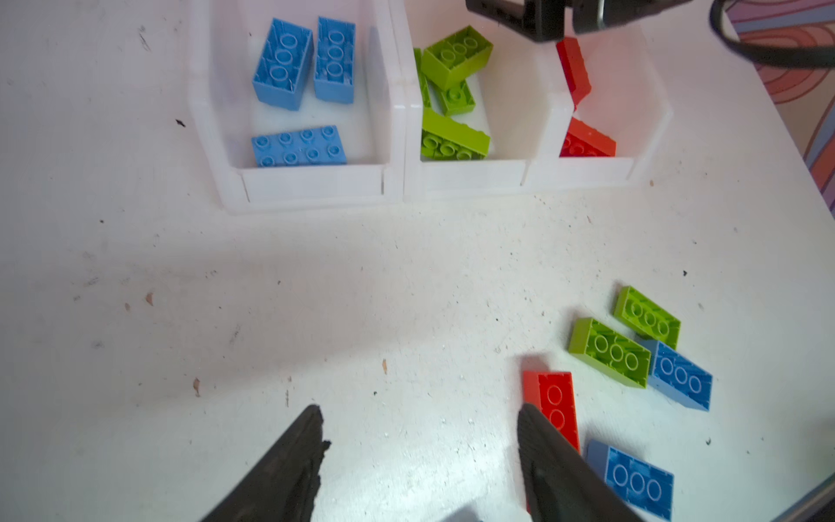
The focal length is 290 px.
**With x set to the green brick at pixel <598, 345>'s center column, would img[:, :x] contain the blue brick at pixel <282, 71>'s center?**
Yes.

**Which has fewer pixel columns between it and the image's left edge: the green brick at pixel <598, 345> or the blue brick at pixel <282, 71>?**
The blue brick.

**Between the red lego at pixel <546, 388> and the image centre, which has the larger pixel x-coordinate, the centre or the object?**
The object.

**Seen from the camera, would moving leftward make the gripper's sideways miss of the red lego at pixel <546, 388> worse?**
Yes.

